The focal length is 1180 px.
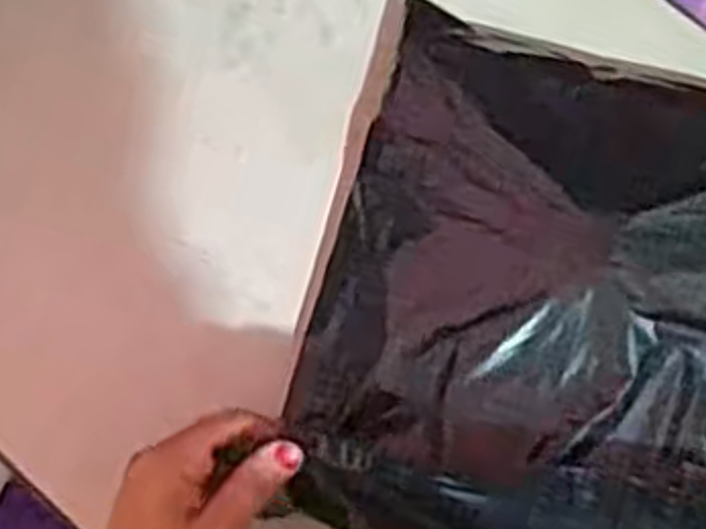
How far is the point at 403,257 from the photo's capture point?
62.2 cm

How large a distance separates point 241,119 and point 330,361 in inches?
6.34

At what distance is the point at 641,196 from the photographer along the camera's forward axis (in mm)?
585

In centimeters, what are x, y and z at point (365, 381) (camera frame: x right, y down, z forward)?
(0.7, 6.0, 61.4)

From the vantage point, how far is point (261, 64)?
70.3cm

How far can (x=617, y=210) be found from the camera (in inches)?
23.05

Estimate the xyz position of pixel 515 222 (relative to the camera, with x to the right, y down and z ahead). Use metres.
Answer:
(0.084, -0.022, 0.600)

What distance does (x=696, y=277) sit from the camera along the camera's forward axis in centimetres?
58.0

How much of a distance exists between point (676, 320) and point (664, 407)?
0.144 ft

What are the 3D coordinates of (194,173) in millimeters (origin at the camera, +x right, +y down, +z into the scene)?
(-89, -52, 685)

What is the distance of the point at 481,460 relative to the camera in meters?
0.584

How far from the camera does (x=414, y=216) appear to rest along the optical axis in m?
0.624

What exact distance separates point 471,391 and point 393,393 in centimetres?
4.1

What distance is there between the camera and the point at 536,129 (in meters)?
0.607

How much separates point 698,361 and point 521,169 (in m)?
0.133

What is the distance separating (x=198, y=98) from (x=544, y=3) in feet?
0.693

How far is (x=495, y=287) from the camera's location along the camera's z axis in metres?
0.596

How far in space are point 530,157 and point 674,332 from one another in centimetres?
11.6
